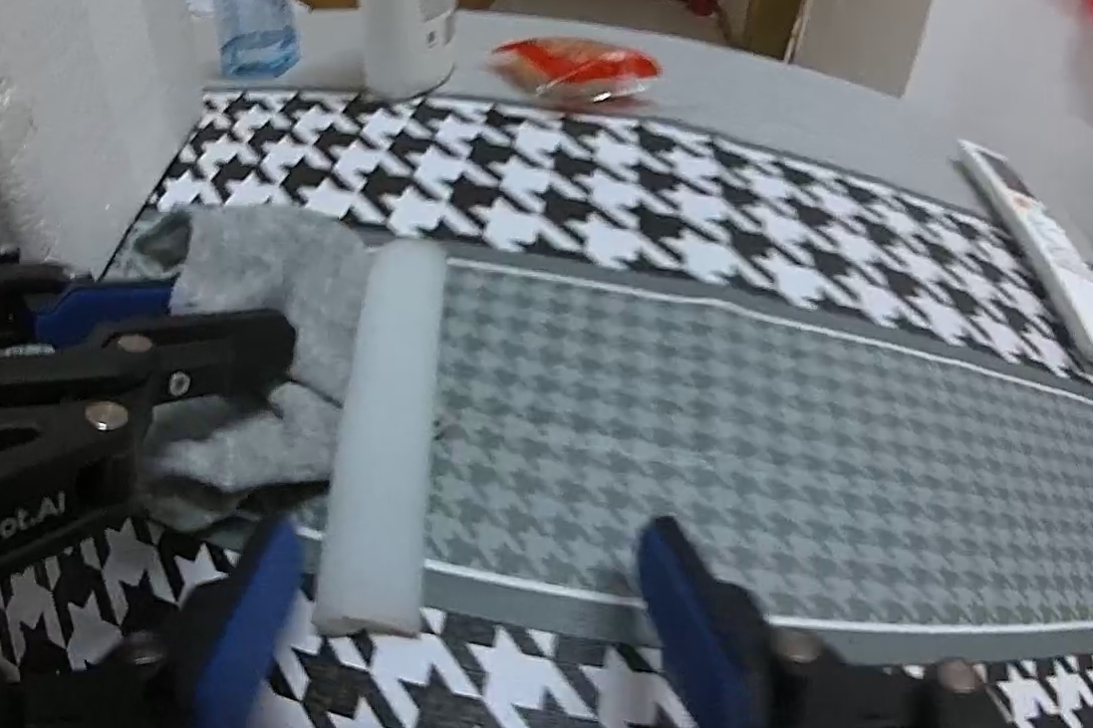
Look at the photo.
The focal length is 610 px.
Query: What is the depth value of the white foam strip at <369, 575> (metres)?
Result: 0.120 metres
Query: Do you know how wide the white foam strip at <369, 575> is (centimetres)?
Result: 2.2 centimetres
